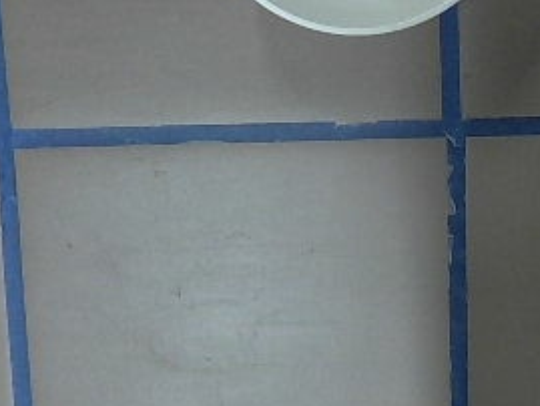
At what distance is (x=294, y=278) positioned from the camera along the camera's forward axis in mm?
511

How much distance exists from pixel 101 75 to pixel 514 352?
269 millimetres

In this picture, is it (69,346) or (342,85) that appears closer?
(342,85)

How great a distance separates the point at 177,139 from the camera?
50.6 cm

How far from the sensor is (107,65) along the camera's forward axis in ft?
1.656

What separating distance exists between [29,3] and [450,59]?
0.733ft

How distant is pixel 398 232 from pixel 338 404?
0.103m

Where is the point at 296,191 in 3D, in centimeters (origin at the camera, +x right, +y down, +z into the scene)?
(1.4, -0.6, 50.3)

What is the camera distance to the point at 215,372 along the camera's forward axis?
0.524m

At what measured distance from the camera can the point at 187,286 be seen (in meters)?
0.518

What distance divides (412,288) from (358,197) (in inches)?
2.28

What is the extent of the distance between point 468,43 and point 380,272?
0.434ft

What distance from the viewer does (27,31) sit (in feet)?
1.662

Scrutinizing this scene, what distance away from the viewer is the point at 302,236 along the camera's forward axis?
50.6cm

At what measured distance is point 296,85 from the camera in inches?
19.49

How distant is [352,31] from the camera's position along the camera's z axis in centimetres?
44.8

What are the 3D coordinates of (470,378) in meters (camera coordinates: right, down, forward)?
(0.111, 0.097, 0.508)

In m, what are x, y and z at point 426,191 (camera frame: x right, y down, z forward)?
(0.084, -0.006, 0.495)

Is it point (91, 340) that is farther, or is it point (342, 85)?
point (91, 340)

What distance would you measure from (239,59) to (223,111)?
0.095ft
